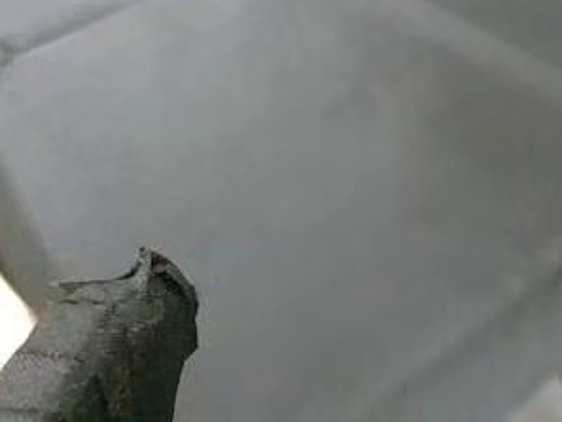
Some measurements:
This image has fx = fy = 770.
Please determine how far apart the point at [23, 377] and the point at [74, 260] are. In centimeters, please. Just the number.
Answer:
18.6
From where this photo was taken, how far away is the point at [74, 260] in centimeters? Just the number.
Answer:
25.6
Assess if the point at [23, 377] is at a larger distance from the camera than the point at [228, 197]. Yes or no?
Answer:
no
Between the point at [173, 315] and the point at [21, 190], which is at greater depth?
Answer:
point at [21, 190]
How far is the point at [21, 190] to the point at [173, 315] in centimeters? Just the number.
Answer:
20.6
